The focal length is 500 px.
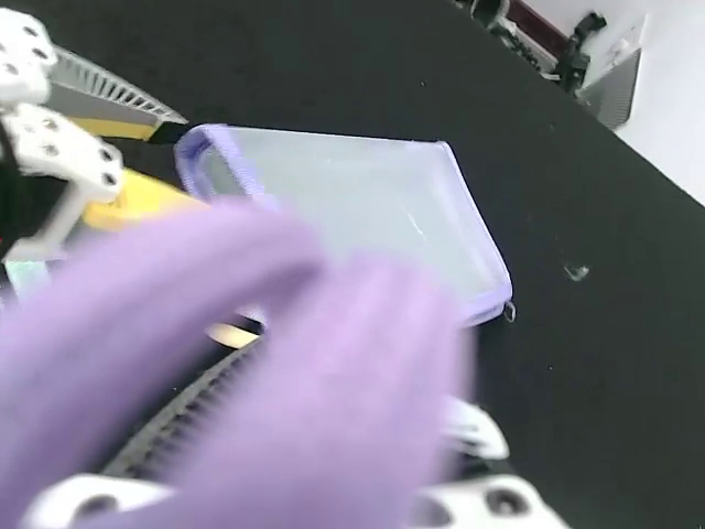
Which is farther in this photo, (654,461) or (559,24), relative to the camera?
(559,24)

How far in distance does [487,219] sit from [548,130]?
118 millimetres

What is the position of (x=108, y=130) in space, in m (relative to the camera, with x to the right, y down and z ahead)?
(-0.104, -0.057, 0.219)

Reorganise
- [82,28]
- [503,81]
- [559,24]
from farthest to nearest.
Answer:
[559,24] > [503,81] > [82,28]

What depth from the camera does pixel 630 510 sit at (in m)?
0.333

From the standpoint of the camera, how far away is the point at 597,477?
332mm

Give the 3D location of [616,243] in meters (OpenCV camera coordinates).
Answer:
(0.221, -0.014, 0.410)

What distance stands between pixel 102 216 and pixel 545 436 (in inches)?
11.80

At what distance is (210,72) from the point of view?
0.331 metres

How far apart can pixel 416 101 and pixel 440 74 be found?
0.039m

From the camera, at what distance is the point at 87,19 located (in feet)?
1.027

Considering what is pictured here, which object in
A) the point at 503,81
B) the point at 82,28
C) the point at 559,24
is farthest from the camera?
the point at 559,24

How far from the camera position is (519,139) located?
0.411 metres

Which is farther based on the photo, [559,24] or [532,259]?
[559,24]

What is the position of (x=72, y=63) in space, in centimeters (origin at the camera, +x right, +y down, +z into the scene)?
(-10.4, -7.5, 19.0)

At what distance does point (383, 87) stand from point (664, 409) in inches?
12.55

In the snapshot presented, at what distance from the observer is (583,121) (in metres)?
0.446

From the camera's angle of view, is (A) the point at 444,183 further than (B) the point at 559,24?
No

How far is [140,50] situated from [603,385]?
15.25 inches

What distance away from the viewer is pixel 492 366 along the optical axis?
0.333 meters

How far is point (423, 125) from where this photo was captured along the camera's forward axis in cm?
38.0

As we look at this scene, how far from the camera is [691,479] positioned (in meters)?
0.359
